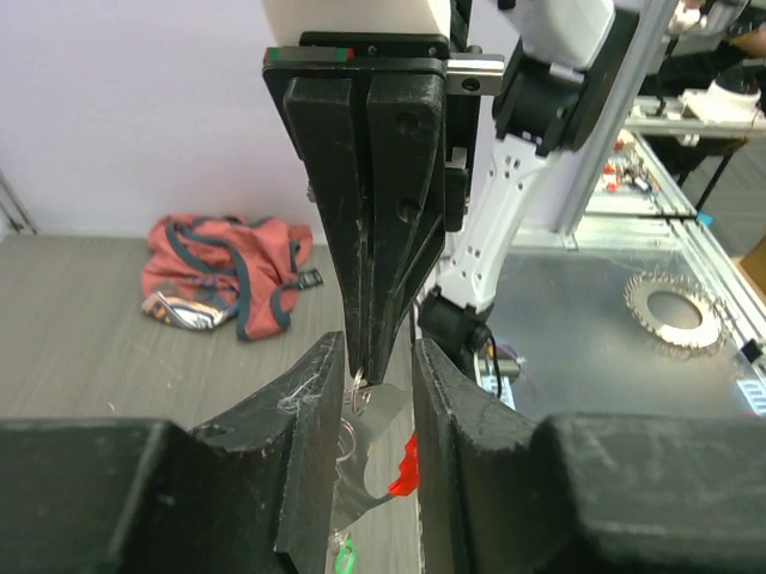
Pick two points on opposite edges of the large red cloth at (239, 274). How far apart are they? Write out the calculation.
Physical span ~ 23.1 cm
Edges: (151, 257), (297, 286)
Span in pixels = sqrt((297 - 151)**2 + (286 - 257)**2) = 149 px
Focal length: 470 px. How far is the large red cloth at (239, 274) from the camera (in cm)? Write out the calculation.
Depth = focal length * physical span / span in pixels = 470 * 23.1 / 149 = 72.9 cm
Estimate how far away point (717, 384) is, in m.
0.669
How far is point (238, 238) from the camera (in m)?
0.731
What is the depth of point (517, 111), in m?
0.451
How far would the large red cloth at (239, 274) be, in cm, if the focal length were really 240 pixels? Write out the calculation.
Depth = focal length * physical span / span in pixels = 240 * 23.1 / 149 = 37.2 cm
